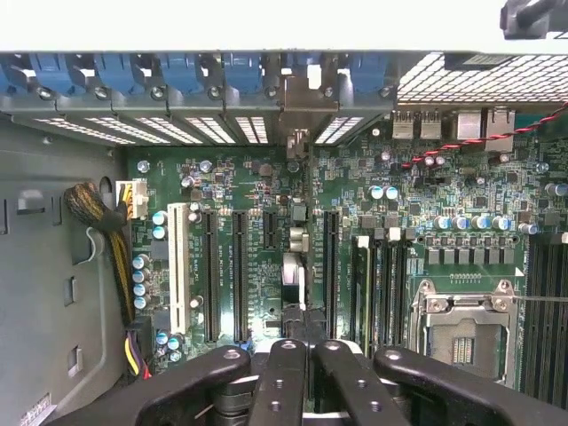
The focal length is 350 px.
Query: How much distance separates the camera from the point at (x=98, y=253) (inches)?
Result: Seen from the camera, the point at (x=98, y=253) lies at a depth of 7.7 in.
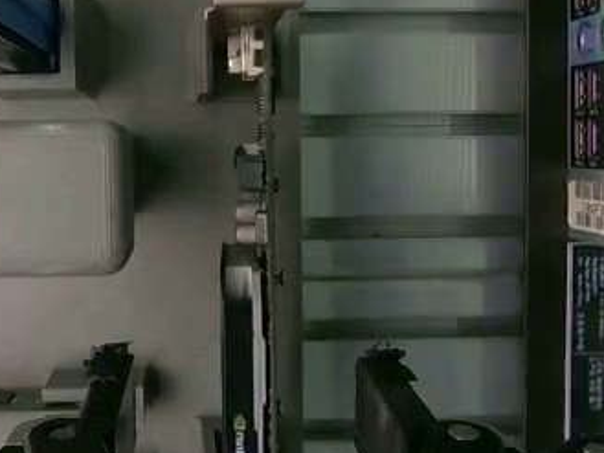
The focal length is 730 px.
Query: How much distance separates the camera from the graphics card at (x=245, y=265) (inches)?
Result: Seen from the camera, the graphics card at (x=245, y=265) lies at a depth of 8.0 in.
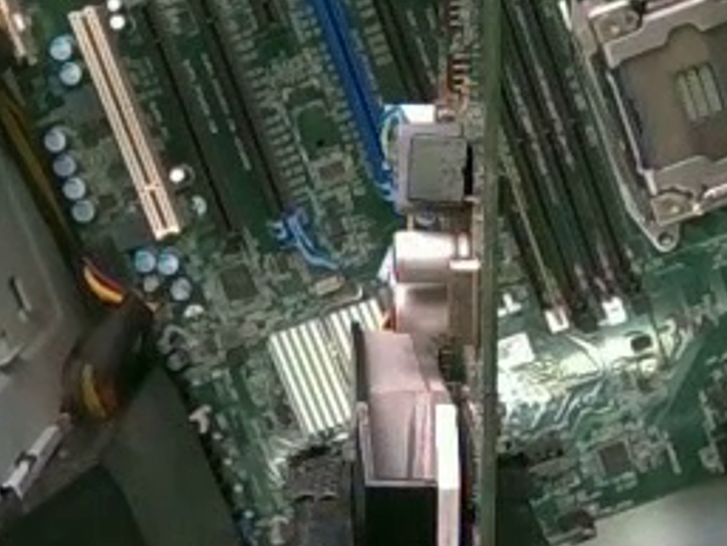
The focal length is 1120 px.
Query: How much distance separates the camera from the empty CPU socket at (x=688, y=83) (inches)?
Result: Seen from the camera, the empty CPU socket at (x=688, y=83) lies at a depth of 15.7 in.
